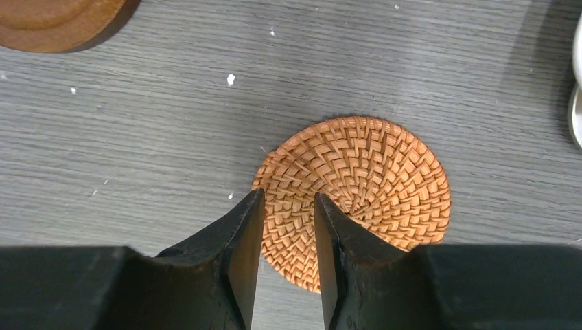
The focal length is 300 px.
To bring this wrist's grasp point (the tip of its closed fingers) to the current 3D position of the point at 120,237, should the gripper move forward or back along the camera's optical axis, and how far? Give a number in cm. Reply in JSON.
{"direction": "forward", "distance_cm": 2.7}

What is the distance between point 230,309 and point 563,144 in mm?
176

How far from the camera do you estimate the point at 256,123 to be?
15.1cm

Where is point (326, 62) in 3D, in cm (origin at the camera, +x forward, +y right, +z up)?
(14.0, 1.6, 4.9)

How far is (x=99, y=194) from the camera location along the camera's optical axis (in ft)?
0.549

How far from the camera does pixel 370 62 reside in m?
0.139

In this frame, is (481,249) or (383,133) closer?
(481,249)

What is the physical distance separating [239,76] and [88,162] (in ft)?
0.319

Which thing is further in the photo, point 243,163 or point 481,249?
point 243,163

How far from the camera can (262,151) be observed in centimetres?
15.6

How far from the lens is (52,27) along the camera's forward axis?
13.0 cm

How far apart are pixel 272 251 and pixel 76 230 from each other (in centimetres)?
11.9

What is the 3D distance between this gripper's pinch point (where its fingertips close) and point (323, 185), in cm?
2.0

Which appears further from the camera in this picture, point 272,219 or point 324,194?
point 272,219

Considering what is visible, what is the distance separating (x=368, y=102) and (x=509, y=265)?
121mm

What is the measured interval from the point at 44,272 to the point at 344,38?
13.5cm

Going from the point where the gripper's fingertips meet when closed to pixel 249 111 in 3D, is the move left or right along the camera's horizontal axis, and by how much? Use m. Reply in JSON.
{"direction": "left", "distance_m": 0.019}

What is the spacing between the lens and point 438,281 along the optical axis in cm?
3.2

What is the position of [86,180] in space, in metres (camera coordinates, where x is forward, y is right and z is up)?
(0.165, -0.116, -0.008)

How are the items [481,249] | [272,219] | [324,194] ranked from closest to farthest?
[481,249], [324,194], [272,219]

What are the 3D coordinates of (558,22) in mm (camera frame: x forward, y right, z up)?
(131, 118, 64)

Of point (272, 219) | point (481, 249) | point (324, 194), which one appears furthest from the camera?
point (272, 219)

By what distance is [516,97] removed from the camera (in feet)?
0.465

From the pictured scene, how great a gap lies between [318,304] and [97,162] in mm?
156

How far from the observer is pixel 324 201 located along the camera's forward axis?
127 mm

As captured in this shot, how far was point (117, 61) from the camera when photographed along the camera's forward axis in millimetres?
143

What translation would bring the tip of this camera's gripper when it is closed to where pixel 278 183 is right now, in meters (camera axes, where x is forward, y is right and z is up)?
(0.003, -0.004, 0.008)
